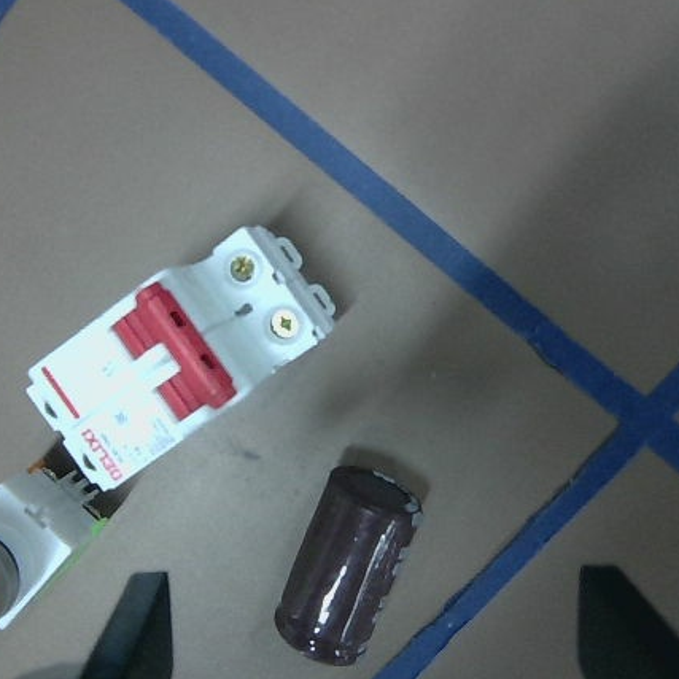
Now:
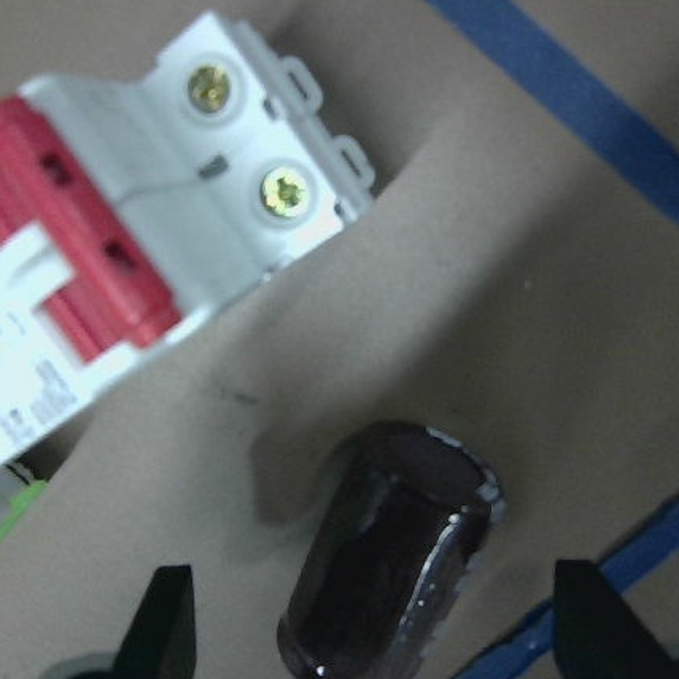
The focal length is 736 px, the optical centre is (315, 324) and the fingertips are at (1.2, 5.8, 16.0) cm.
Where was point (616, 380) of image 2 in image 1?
[491, 436]
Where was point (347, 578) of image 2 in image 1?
[324, 566]
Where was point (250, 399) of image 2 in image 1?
[254, 456]
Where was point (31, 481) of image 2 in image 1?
[99, 518]
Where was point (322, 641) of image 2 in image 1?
[308, 612]
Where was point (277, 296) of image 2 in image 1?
[275, 386]
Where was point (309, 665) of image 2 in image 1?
[300, 632]
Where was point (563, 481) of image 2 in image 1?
[462, 505]
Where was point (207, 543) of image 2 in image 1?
[222, 559]
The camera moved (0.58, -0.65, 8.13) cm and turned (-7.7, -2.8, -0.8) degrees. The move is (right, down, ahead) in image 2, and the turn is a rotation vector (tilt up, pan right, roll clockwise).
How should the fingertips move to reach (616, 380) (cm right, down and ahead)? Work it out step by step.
Match in image 1: (491, 436)
Lens distortion: small
With the camera's turn undone = (491, 436) rotated by (7.7, 2.8, 0.8) degrees = (526, 340)
Parallax in x = 526 - 616 = -90 px
Pixels from centre = 526 - 315 = 211 px
Depth = (focal length * move right - pixels from centre * move ahead) / parallax = (736 * 0.58 - 211 * 8.13) / (-90) = (426.88 - 1715.43) / (-90) = -1288.55 / (-90) = 14.3 cm
Right of the camera = (x - centre x) * depth / focal length = (616 - 315) * 14.3 / 736 = 5.8 cm
Down from the camera = (y - centre y) * depth / focal length = (380 - 324) * 14.3 / 736 = 1.1 cm
From the fingertips = (right, down, depth) - fingertips = (5.8, 1.1, 14.3) - (1.2, 5.8, 16.0) = (4.6, -4.7, -1.7) cm
Between the fingers? no
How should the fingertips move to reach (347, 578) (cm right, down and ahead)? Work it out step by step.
Match in image 1: (324, 566)
Lens distortion: small
With the camera's turn undone = (324, 566) rotated by (7.7, 2.8, 0.8) degrees = (357, 461)
Parallax in y = 461 - 578 = -117 px
Pixels from centre = 461 - 324 = 137 px
Depth = (focal length * move down - pixels from centre * move ahead) / parallax = (736 * (-0.65) - 137 * 8.13) / (-117) = (-478.4 - 1113.81) / (-117) = -1592.21 / (-117) = 13.6 cm
Right of the camera = (x - centre x) * depth / focal length = (347 - 315) * 13.6 / 736 = 0.6 cm
Down from the camera = (y - centre y) * depth / focal length = (578 - 324) * 13.6 / 736 = 4.7 cm
From the fingertips = (right, down, depth) - fingertips = (0.6, 4.7, 13.6) - (1.2, 5.8, 16.0) = (-0.6, -1.1, -2.4) cm
Between the fingers? maybe
